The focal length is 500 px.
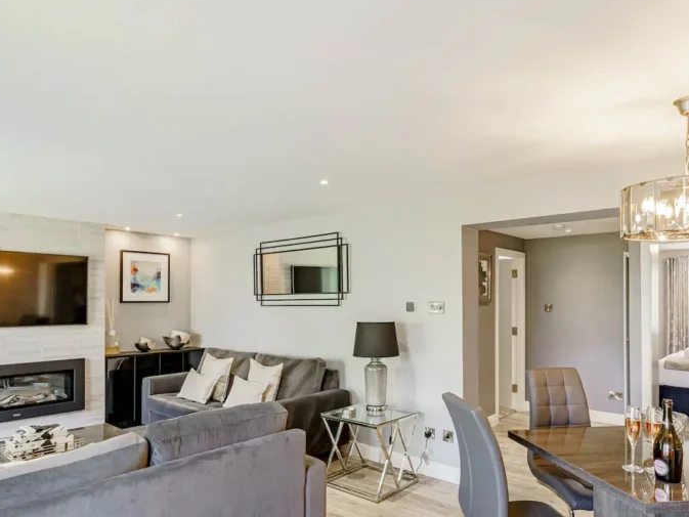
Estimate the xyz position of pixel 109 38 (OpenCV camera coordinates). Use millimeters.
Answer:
(-797, -739, 1752)

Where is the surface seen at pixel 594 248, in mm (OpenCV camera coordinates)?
(2937, -108, 5921)

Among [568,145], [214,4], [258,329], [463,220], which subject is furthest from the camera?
[258,329]

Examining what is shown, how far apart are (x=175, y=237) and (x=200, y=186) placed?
3101 millimetres

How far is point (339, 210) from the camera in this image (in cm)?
496

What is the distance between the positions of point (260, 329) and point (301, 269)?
3.24ft

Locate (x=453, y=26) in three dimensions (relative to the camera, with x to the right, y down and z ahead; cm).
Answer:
(35, -75, 168)

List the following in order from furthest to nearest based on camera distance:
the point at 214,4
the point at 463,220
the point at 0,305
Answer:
the point at 0,305
the point at 463,220
the point at 214,4

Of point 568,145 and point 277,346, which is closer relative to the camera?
point 568,145

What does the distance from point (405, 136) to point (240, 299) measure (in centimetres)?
393

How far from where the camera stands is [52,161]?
319 centimetres

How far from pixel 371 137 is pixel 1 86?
170cm

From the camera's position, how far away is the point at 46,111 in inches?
93.6

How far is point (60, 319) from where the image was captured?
5322mm

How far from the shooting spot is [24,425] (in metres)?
4.93

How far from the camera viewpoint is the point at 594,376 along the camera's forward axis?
5.83 metres

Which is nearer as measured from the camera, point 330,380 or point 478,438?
point 478,438

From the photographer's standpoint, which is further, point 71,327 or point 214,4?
point 71,327

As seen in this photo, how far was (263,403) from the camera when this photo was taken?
253 centimetres

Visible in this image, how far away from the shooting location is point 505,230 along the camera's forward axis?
5788 mm

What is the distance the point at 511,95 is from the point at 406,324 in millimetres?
2599

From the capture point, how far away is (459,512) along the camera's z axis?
3.44 meters

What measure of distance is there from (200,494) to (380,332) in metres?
2.35
